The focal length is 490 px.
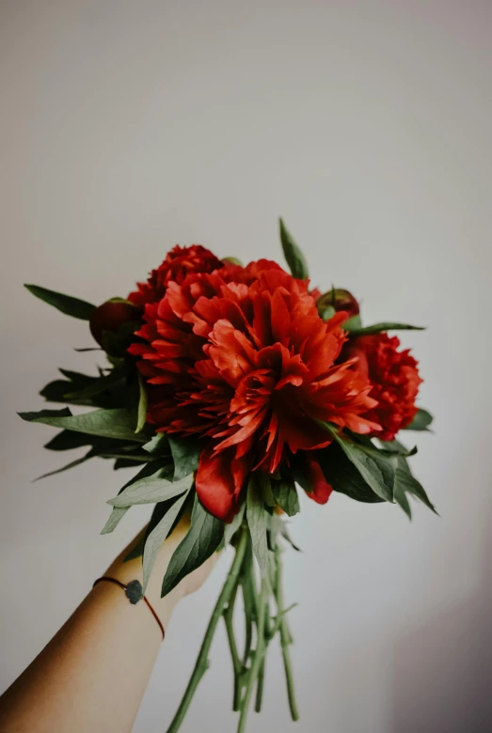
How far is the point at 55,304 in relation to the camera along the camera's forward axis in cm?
53

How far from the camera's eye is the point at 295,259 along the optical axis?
1.80ft

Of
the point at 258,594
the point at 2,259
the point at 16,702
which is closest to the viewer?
the point at 16,702

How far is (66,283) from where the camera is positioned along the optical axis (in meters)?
0.75

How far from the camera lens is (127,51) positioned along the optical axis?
738 mm

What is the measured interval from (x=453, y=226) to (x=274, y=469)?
59 centimetres

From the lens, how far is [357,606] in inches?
31.7

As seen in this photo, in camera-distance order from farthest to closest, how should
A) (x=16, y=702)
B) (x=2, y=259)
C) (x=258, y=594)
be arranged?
(x=2, y=259), (x=258, y=594), (x=16, y=702)

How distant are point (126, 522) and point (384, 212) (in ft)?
2.09

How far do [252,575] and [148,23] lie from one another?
79 centimetres

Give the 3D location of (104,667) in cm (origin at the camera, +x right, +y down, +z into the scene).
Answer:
(-12, 26, 42)

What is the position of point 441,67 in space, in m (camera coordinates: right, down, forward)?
(0.31, -0.47, 0.78)

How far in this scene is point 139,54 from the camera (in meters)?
0.74

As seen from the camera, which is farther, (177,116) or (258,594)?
(177,116)

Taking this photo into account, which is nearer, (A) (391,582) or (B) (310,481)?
(B) (310,481)

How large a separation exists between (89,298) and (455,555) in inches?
28.2

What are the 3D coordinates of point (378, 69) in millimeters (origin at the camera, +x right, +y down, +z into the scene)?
(209, -469, 777)

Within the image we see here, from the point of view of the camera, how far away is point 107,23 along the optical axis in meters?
0.73

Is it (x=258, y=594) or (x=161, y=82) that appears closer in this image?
(x=258, y=594)

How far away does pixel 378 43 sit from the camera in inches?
30.5

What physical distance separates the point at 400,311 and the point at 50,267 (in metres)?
0.55

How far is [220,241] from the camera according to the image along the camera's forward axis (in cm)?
77

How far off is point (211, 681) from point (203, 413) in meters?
0.58
